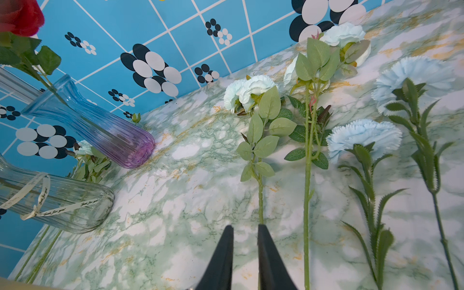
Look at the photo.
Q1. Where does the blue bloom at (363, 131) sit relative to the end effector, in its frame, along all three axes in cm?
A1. Right 12.9 centimeters; up 2.0 centimeters; forward 9.8 centimeters.

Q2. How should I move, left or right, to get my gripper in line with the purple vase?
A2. Left.

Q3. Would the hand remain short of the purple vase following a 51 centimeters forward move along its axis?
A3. No.

